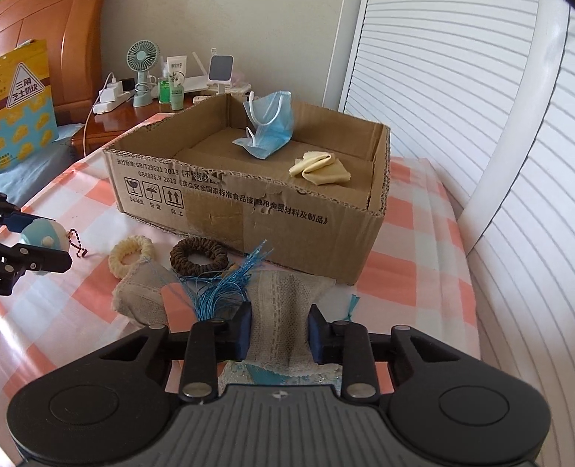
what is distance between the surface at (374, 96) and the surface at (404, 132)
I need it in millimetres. approx. 203 mm
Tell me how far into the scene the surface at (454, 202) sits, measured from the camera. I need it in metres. approx. 0.40 m
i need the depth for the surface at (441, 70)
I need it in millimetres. approx. 392 mm
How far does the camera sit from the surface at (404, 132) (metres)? approx. 0.54 m
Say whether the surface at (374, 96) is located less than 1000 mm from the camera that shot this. yes
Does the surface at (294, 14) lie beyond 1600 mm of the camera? no
